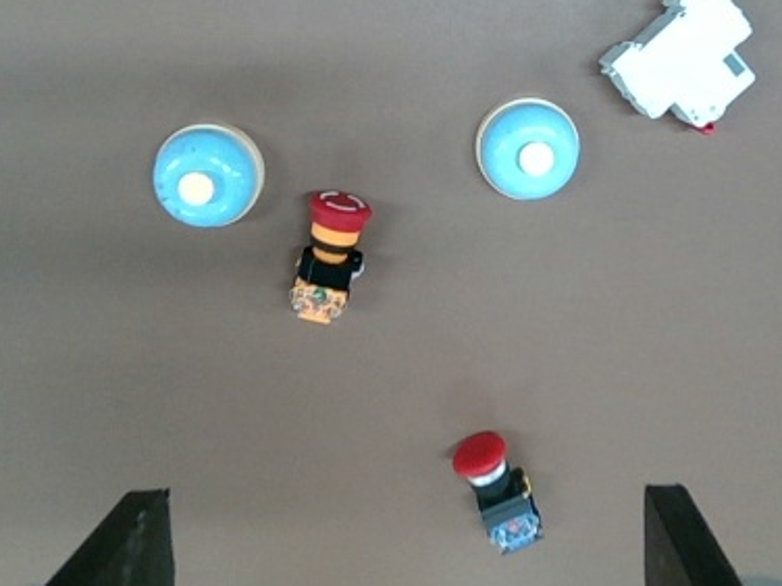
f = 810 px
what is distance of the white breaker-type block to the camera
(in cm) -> 46.8
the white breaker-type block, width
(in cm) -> 8.0
